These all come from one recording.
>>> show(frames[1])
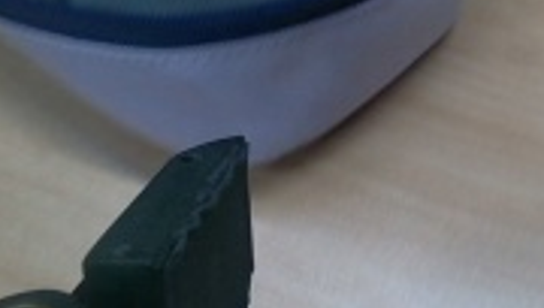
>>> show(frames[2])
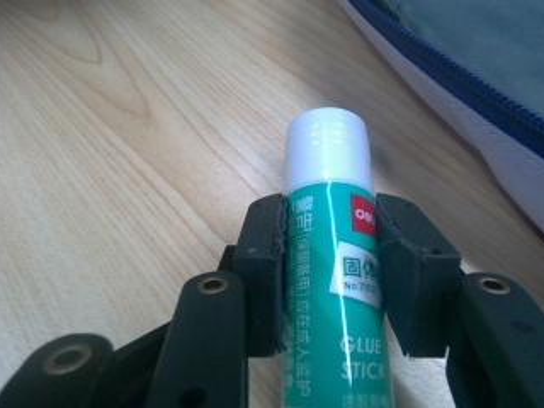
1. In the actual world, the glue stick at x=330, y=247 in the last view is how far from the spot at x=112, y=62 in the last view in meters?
0.13 metres
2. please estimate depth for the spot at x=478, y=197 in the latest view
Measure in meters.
0.12 metres
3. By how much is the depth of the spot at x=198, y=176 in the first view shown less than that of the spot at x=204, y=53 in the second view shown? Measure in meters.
0.07 metres
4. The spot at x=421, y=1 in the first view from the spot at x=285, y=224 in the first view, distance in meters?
0.07 metres
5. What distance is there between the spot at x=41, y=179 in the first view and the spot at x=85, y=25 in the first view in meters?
0.06 metres
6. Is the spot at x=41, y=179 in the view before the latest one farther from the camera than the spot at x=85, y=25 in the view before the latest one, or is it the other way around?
the spot at x=41, y=179 in the view before the latest one
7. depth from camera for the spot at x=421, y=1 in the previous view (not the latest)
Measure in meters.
0.16 metres
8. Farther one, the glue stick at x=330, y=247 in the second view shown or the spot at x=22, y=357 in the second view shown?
the spot at x=22, y=357 in the second view shown
